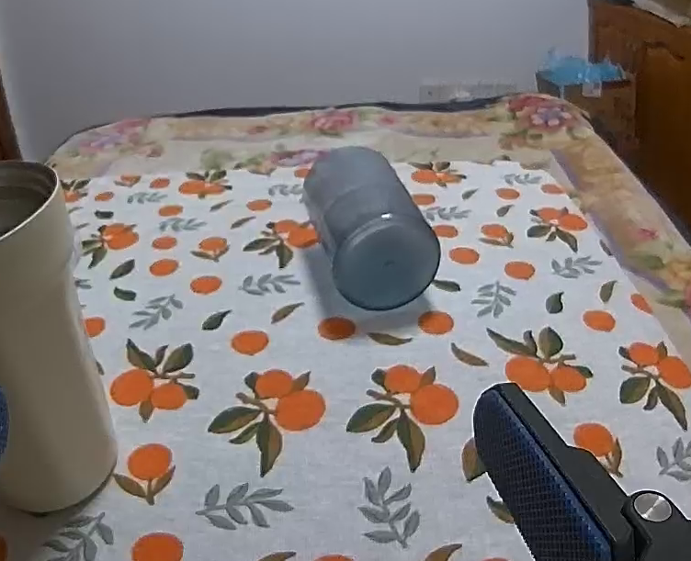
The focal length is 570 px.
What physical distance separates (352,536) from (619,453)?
0.422 ft

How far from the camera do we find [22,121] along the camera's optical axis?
219.0 cm

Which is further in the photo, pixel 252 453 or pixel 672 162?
pixel 672 162

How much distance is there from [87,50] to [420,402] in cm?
231.2

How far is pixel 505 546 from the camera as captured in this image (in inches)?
7.97

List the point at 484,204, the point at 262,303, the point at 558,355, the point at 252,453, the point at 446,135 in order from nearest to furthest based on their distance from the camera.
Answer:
the point at 252,453 < the point at 558,355 < the point at 262,303 < the point at 484,204 < the point at 446,135

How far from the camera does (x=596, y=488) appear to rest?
3.18 inches

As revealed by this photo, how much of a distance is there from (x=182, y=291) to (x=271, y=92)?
2014 mm

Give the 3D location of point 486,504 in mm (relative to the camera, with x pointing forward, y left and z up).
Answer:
(220, -62, -94)

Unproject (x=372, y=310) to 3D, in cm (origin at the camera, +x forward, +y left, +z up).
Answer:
(33.2, -1.6, -1.8)

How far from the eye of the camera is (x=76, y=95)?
7.035 feet

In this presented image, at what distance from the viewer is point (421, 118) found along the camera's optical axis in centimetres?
141.6

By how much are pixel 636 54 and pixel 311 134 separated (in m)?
1.282

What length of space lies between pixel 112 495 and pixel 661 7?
6.565ft

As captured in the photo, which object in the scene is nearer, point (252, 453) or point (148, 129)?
point (252, 453)

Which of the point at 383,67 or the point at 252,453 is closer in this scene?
the point at 252,453

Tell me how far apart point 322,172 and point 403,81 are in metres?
1.998

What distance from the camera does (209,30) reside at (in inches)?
80.33

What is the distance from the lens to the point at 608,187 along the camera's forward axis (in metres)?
1.010

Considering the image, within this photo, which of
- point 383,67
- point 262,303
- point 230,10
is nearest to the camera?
point 262,303

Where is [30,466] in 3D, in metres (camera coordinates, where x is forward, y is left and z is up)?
(0.187, 0.118, -0.076)

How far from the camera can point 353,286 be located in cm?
31.5

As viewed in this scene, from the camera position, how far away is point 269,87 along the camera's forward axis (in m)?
2.188
